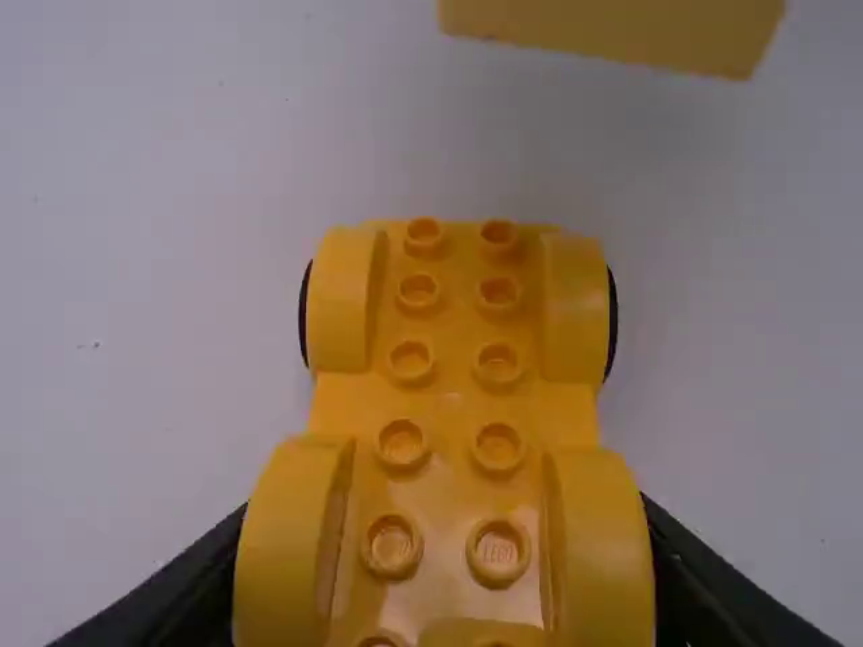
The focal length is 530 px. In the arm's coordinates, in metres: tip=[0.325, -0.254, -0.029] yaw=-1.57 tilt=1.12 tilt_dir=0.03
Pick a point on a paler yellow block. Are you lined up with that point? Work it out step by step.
Paler yellow block: at (448, 508)
Going straight down, the gripper lands at: (445, 519)
Offset right in the picture ≈ 0.002 m
Offset up in the picture ≈ -0.004 m
Picture right, in the arm's axes = (cos(yaw), sin(yaw)) = (cos(-1.57), sin(-1.57)) = (0.001, -1.000)
Picture up, in the arm's axes = (-sin(yaw), cos(yaw)) = (1.000, 0.001)
Move = offset right × picture right + offset up × picture up = 0.002 × (0.001, -1.000) + (-0.004) × (1.000, 0.001) = (-0.004, -0.002) m
Goal = tip + move = (0.325, -0.254) + (-0.004, -0.002) = (0.321, -0.256) m
Distance to move = √((-0.004)² + (-0.002)²) = 0.004 m
Lined up (within 0.02 m)? 0.004 < 0.02, so yes
